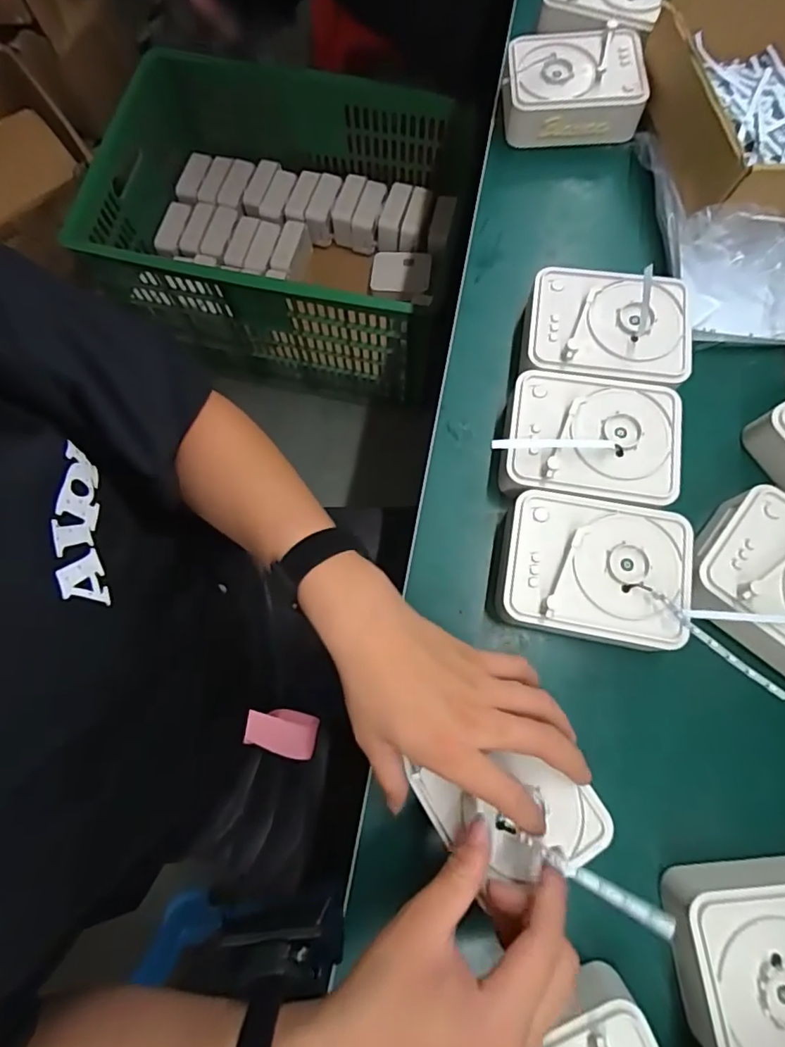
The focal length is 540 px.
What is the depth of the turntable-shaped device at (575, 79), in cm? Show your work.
Endpoints: (501, 86), (649, 86)
Real size ~ 14.5 cm
Size in the image = 649 - 501 = 148 px
Distance = focal length * real size / size in the image = 540 * 14.5 / 148 = 52.9 cm
